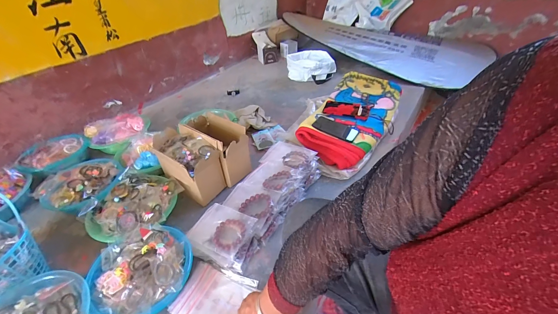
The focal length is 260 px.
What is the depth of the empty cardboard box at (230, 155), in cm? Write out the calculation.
Edges: (198, 115), (249, 173)
True size ≈ 26.5 cm
Apparent size = √((249 - 198)² + (173 - 115)²) = 77 px
Distance = focal length × true size / apparent size = 260 × 26.5 / 77 = 89.5 cm
